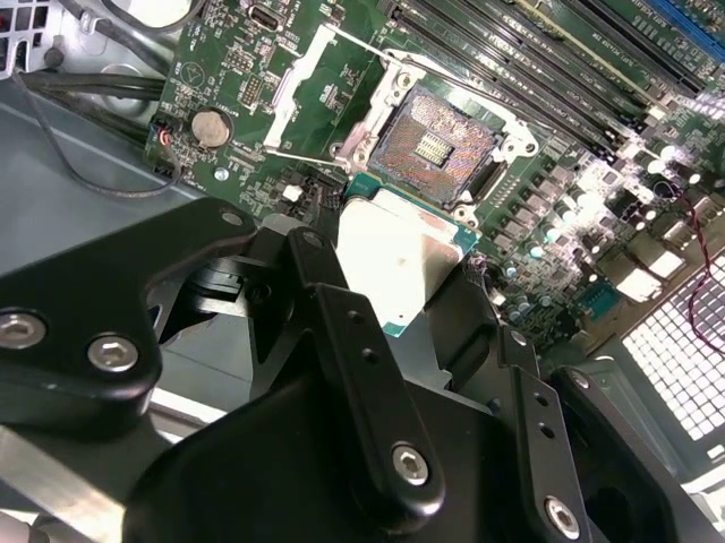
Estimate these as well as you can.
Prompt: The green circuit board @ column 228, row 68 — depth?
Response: About 23.1 cm.

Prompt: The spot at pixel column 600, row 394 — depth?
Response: About 11.3 cm.

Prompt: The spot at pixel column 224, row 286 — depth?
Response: About 10.8 cm.

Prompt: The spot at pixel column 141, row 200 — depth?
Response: About 23.4 cm.

